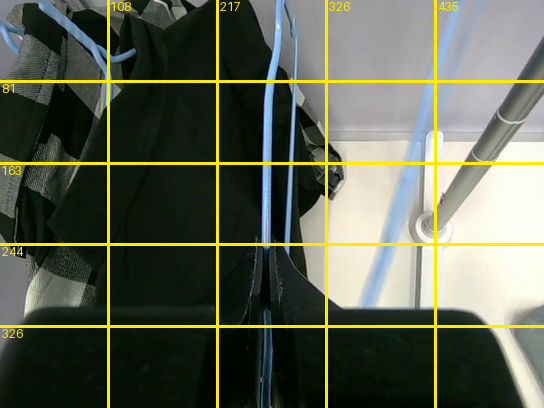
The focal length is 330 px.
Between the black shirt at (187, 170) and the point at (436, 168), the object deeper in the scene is the point at (436, 168).
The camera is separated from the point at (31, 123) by 0.201 meters.
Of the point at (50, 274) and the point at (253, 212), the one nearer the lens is the point at (50, 274).
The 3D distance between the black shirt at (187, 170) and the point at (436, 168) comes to 0.458 meters.
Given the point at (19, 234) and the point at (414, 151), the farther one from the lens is the point at (414, 151).
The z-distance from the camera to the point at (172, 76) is 0.249 meters.
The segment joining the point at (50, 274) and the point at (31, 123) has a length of 0.099 meters.
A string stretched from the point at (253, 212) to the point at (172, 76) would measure 0.159 meters.
